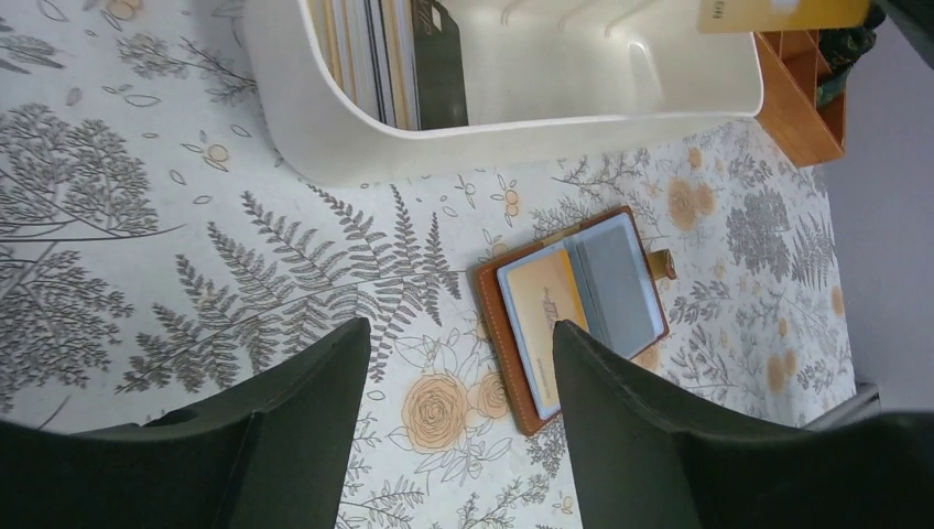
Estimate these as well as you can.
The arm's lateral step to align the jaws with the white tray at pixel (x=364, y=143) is 3.5 cm to the left.
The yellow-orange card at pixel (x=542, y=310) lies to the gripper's right.
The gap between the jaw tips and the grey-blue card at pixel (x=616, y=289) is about 19.9 cm.
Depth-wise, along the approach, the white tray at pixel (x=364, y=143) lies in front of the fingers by 5.9 cm.
